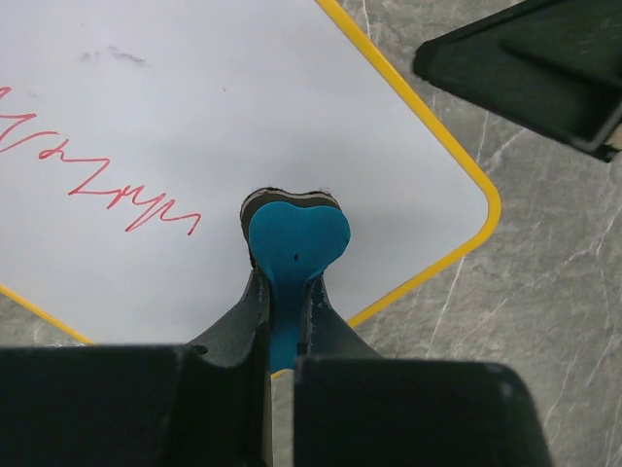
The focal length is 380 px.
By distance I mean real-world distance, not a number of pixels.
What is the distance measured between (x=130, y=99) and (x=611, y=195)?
1.983 ft

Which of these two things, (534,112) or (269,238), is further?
(534,112)

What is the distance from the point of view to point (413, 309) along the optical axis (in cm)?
41.0

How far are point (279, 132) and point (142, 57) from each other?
0.250 feet

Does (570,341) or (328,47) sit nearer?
(328,47)

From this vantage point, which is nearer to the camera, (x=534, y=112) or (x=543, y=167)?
(x=534, y=112)

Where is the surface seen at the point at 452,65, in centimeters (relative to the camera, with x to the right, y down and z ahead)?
(5.9, -7.1, 15.7)

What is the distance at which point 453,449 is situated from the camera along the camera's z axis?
1.13 inches

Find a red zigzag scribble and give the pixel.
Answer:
(98, 175)

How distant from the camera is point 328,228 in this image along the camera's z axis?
0.420ft

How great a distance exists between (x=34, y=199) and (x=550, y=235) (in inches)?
21.12

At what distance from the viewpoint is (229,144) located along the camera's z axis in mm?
193

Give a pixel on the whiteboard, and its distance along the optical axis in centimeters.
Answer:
(195, 108), 18.7 centimeters

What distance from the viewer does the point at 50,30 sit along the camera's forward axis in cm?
18.1

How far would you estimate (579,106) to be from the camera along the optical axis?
0.142 meters

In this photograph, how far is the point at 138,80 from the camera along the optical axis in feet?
0.624

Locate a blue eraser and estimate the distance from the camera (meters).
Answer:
[296, 244], 0.127 meters

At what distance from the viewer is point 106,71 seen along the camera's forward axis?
0.620 ft

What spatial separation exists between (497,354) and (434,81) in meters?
0.399

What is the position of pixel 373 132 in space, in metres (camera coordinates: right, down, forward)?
(0.031, -0.050, 0.183)
